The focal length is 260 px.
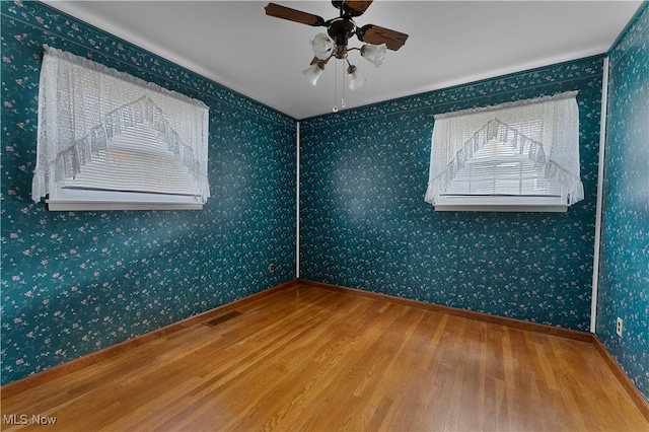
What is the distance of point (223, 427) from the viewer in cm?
141

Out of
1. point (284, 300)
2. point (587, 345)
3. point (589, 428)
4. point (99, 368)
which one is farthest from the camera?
point (284, 300)

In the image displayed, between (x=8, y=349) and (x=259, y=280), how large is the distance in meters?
2.14

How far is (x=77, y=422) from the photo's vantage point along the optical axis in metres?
1.43

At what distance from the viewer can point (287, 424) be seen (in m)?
1.43

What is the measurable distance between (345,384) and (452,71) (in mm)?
2946

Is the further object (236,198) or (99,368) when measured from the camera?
(236,198)

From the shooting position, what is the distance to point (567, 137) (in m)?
2.32

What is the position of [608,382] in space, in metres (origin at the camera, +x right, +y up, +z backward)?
(1.95, -1.14, -1.79)

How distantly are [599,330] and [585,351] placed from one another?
0.22 metres

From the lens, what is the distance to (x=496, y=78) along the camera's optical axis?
8.77 feet

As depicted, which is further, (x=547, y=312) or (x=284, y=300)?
(x=284, y=300)

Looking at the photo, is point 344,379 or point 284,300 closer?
point 344,379

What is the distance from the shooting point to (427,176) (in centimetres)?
306

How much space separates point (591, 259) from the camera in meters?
2.33

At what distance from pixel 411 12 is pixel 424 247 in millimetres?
2276

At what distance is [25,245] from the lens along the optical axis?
1.70 metres

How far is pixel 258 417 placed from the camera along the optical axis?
148cm

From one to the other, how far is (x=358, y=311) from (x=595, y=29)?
3.20m

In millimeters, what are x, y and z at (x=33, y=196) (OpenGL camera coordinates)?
(-1854, 126, -1670)

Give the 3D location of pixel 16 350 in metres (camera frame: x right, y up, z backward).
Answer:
(-1.96, -0.85, -1.66)

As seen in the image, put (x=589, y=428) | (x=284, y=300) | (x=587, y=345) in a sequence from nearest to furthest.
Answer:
(x=589, y=428), (x=587, y=345), (x=284, y=300)

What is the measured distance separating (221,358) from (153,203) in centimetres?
144
